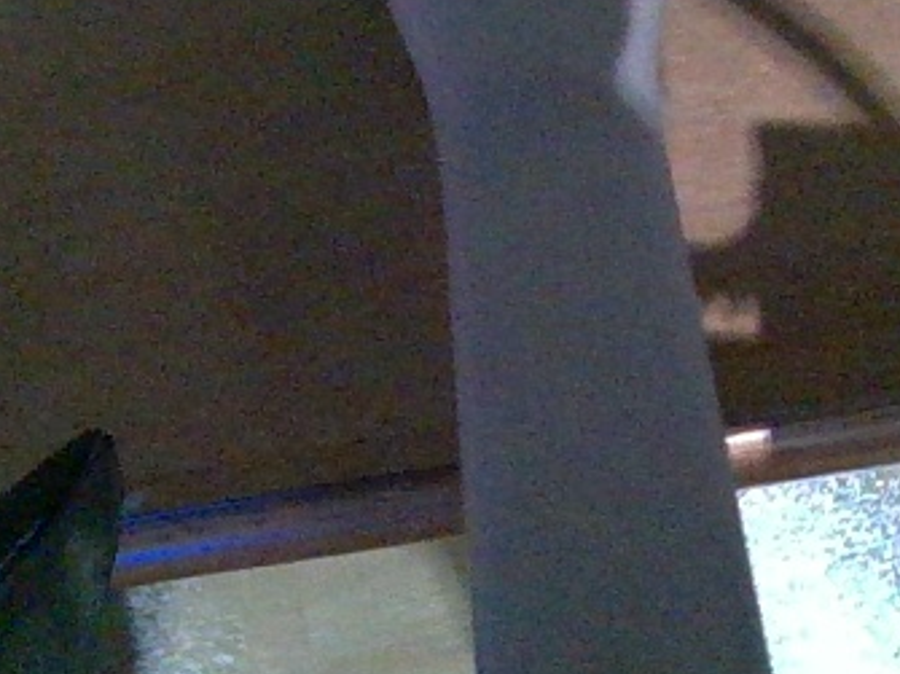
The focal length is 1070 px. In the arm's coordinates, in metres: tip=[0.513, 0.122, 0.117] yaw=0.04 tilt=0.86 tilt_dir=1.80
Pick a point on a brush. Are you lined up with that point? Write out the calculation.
Brush: at (541, 116)
Spot straight below the gripper: (542, 475)
Offset right in the picture ≈ 0.000 m
Offset up in the picture ≈ 0.037 m
Picture right, in the arm's axes = (cos(yaw), sin(yaw)) = (cos(0.04), sin(0.04)) = (0.999, 0.040)
Picture up, in the arm's axes = (-sin(yaw), cos(yaw)) = (-0.040, 0.999)
Move = offset right × picture right + offset up × picture up = 0.000 × (0.999, 0.040) + 0.037 × (-0.040, 0.999) = (-0.001, 0.037) m
Target = tip + move = (0.513, 0.122) + (-0.001, 0.037) = (0.512, 0.159) m
Length of the move = √((-0.001)² + 0.037²) = 0.037 m
Lined up (within 0.02 m)? 0.037 ≥ 0.02, so no
